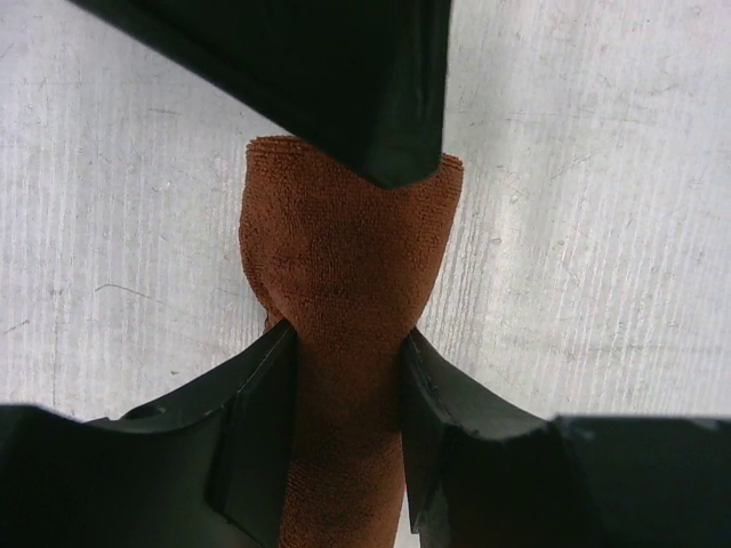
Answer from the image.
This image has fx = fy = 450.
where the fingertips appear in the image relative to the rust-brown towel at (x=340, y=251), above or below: below
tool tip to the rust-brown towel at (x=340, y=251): 1.6 inches
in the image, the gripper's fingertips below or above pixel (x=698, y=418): above
